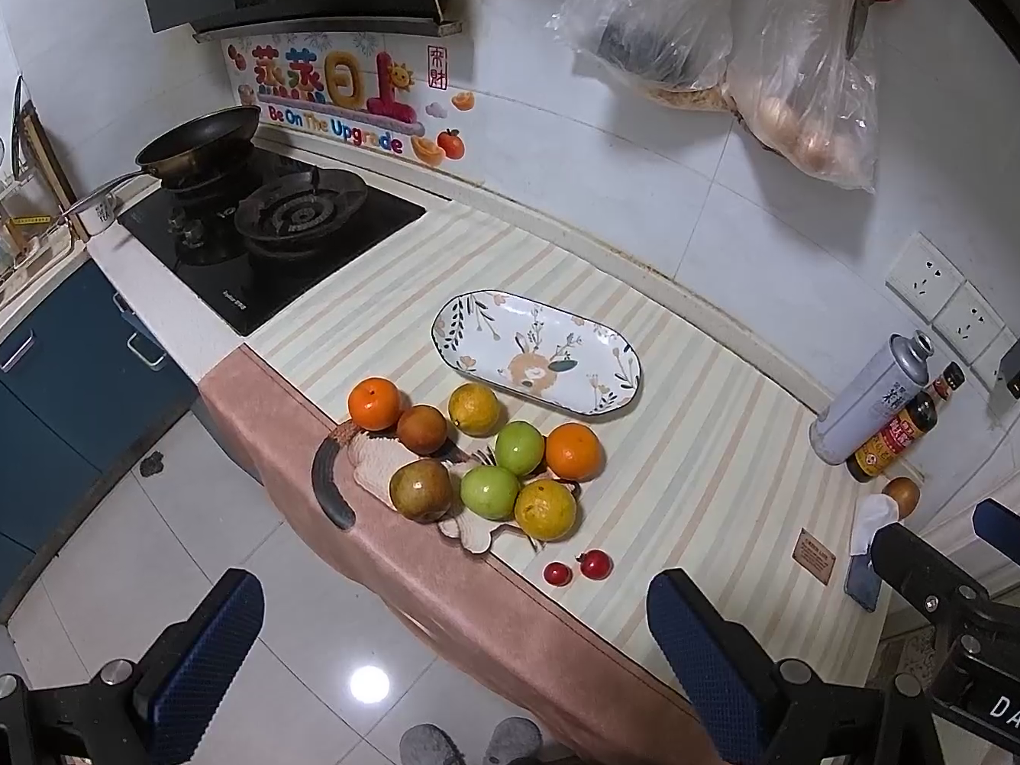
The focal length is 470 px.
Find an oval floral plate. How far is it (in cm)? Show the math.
Pixel: (519, 344)
Endpoints: (437, 316), (638, 386)
Size in the image = sqrt((638 - 437)^2 + (386 - 316)^2) = 213 px
Physical size: about 28.2 cm
Depth = focal length * physical size / size in the image = 470 * 28.2 / 213 = 62.2 cm
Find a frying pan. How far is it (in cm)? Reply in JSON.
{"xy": [197, 134], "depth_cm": 87.0}
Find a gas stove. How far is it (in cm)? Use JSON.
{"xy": [184, 224], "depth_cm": 75.4}
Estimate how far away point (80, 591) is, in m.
1.151
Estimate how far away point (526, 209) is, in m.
0.729
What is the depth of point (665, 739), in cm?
37.3
